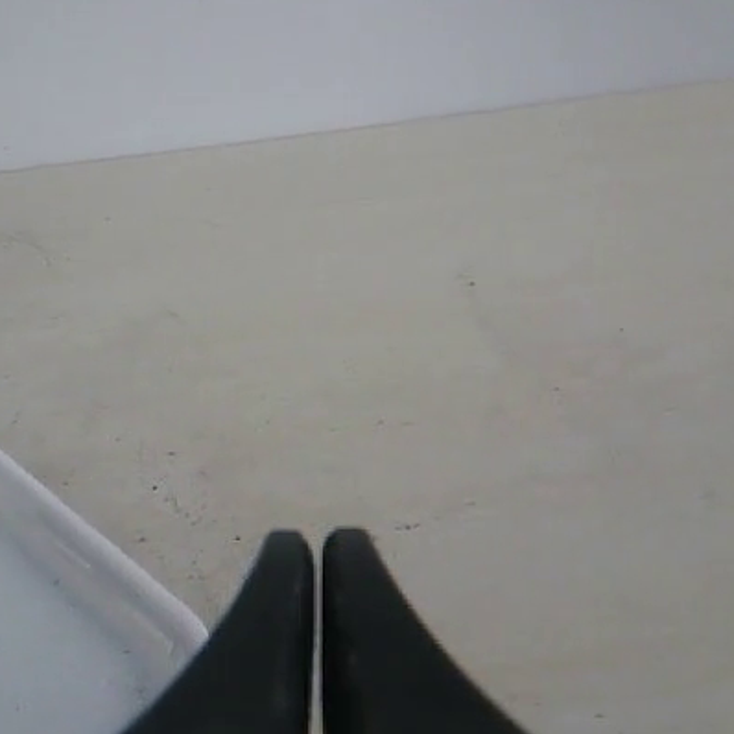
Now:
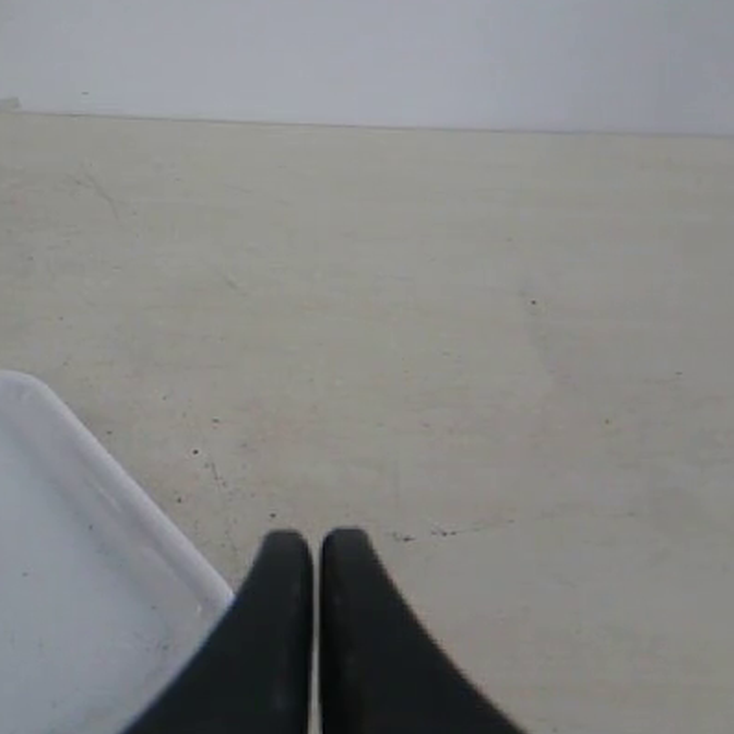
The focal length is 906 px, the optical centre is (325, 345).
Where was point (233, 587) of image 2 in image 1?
[203, 617]
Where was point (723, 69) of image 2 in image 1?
[630, 23]
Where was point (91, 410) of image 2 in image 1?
[45, 463]
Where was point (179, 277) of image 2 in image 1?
[121, 316]
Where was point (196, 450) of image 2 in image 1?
[154, 486]
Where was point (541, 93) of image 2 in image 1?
[456, 76]
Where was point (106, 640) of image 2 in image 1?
[82, 692]
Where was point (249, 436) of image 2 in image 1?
[206, 463]
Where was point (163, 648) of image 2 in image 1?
[139, 689]
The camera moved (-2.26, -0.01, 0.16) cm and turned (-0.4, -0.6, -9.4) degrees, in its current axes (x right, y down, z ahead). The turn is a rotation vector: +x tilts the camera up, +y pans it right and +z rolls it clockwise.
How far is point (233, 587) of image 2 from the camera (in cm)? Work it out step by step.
In image 1: (203, 617)
Lens distortion: small
Without the rotation = (203, 617) rotated by (0.4, 0.6, 9.4) degrees = (171, 587)
Parallax in x = 171 - 233 = -62 px
Pixels from centre = 171 - 325 = -154 px
Depth = (focal length × move right - pixels from centre × move ahead) / parallax = (906 × (-2.26) - (-154) × 0.16) / (-62) = (-2047.56 - (-24.64)) / (-62) = -2022.92 / (-62) = 32.6 cm
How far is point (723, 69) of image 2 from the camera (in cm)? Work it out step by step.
In image 1: (630, 23)
Lens distortion: small
Without the rotation = (630, 23) rotated by (0.4, 0.6, 9.4) degrees = (691, 70)
Parallax in x = 691 - 723 = -32 px
Pixels from centre = 691 - 325 = 366 px
Depth = (focal length × move right - pixels from centre × move ahead) / parallax = (906 × (-2.26) - 366 × 0.16) / (-32) = (-2047.56 - 58.56) / (-32) = -2106.12 / (-32) = 65.8 cm
